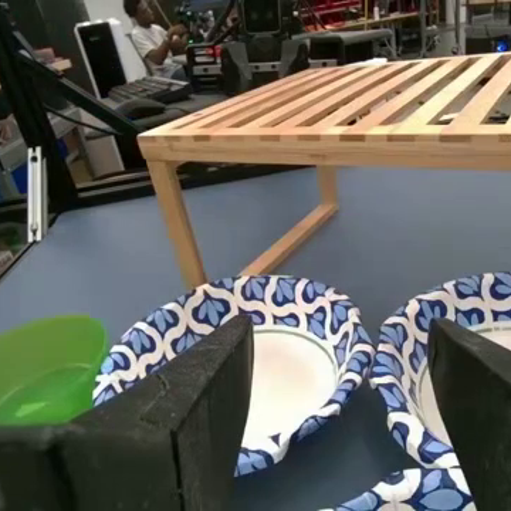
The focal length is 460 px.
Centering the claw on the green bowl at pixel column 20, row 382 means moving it twenty-three centimetres left and sixteen centimetres down.
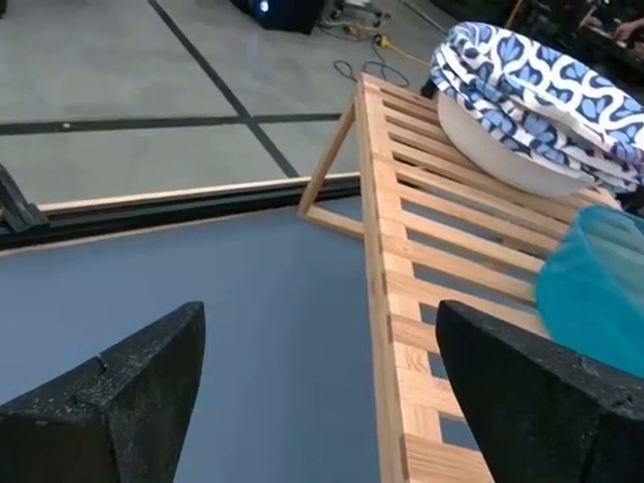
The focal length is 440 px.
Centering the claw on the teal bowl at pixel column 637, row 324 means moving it fifteen centimetres right and four centimetres down.
